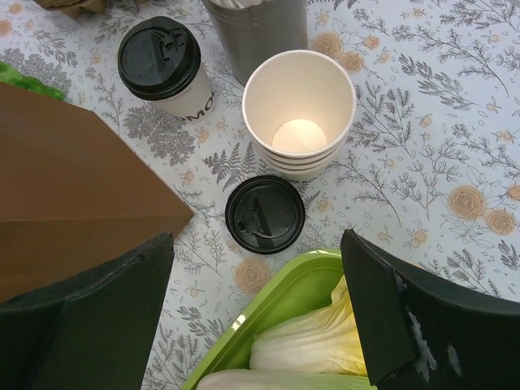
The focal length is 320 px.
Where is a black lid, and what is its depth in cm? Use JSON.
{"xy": [264, 207], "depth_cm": 38.4}
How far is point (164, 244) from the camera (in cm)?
13.4
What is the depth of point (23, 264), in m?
0.211
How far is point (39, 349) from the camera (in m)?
0.060
